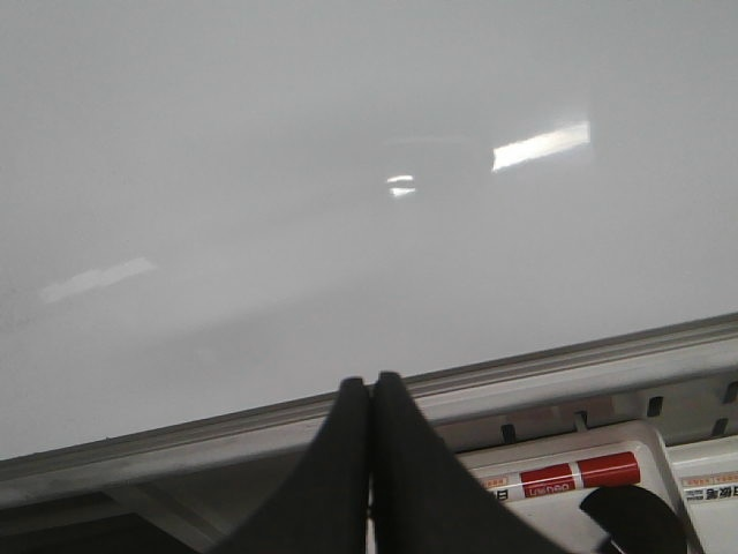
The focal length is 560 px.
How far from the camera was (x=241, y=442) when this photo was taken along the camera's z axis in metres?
0.22

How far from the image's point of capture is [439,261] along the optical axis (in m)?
0.20

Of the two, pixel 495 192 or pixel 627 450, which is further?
pixel 627 450

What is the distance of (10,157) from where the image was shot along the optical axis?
216 millimetres

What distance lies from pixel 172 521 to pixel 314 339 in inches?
9.03

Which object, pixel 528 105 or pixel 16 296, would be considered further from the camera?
pixel 16 296

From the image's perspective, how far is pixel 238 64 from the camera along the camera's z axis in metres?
0.20

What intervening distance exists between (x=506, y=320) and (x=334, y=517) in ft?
0.48

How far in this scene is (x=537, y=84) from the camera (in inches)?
7.38

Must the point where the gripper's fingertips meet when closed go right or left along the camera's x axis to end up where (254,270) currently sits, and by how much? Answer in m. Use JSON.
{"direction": "left", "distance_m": 0.046}

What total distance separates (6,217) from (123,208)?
49 millimetres

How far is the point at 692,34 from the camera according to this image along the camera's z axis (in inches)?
7.02

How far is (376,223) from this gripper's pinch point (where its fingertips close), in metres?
0.10

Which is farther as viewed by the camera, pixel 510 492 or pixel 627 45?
pixel 510 492

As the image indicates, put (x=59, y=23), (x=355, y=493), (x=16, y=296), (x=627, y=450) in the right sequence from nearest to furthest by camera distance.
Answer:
(x=355, y=493) → (x=59, y=23) → (x=16, y=296) → (x=627, y=450)

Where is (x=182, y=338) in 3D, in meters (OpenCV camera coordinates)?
(-0.075, 0.029, 0.221)

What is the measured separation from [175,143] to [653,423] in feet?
0.96

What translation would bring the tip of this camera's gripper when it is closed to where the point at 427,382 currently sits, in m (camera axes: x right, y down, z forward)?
(0.020, 0.012, 0.096)

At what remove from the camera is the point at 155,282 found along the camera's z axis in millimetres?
218

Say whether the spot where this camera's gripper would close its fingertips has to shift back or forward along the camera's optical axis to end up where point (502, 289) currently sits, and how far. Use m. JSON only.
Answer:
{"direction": "forward", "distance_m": 0.085}

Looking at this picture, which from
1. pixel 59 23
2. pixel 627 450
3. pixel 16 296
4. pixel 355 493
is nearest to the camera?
pixel 355 493

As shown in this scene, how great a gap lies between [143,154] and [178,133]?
1.6 cm

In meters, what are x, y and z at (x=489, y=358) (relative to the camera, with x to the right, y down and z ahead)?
(0.043, 0.034, 0.208)

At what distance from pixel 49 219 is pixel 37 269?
0.02m

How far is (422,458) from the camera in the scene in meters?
0.08

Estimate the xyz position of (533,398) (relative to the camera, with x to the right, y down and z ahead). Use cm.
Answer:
(5.8, 4.9, 20.7)

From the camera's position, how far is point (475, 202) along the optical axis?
0.20m
